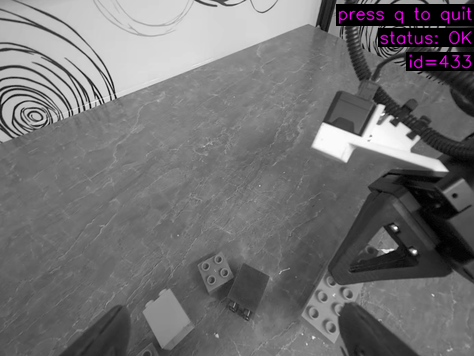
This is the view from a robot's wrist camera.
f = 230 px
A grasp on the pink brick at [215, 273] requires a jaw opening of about 3.2 centimeters.
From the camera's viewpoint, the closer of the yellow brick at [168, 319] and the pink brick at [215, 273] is the yellow brick.
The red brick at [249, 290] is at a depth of 23.6 centimeters.
